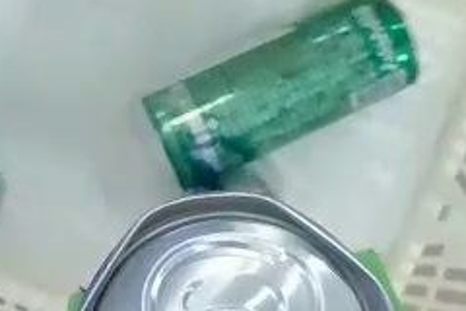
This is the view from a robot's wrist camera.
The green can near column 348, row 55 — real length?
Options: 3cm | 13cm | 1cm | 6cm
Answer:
13cm
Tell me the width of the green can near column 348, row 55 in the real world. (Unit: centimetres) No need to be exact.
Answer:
5cm
